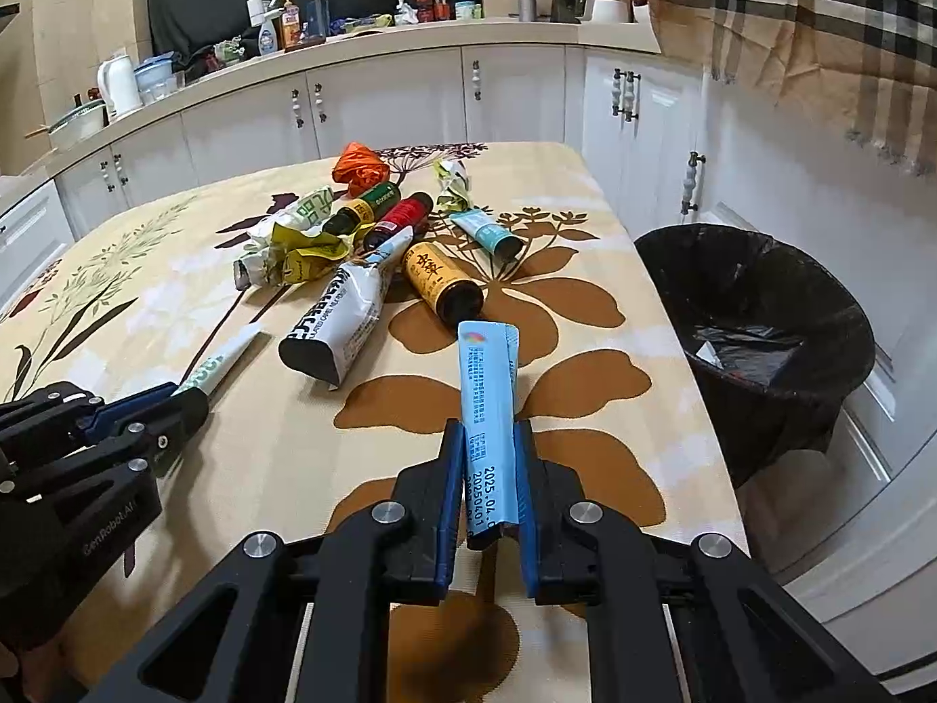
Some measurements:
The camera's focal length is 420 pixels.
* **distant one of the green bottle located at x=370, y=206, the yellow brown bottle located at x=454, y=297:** The green bottle.
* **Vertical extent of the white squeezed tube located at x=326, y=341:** 29 mm.
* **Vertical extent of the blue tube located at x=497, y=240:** 23 mm.
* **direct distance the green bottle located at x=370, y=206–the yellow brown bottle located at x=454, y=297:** 136 mm.
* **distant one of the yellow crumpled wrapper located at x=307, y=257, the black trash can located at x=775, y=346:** The black trash can.
